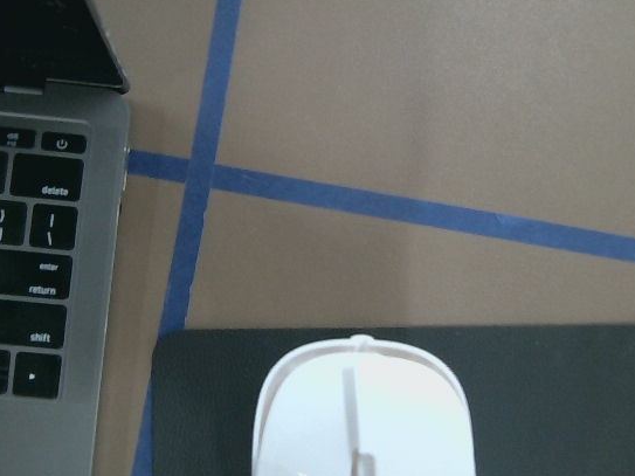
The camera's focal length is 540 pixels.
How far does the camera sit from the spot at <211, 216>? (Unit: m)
0.219 meters
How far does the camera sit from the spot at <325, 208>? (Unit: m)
0.221 meters
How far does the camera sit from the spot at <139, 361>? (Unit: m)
0.215 meters
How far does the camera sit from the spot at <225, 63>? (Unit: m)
0.223 meters
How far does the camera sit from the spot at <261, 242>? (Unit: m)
0.219 meters
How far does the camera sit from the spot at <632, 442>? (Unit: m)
0.218 meters
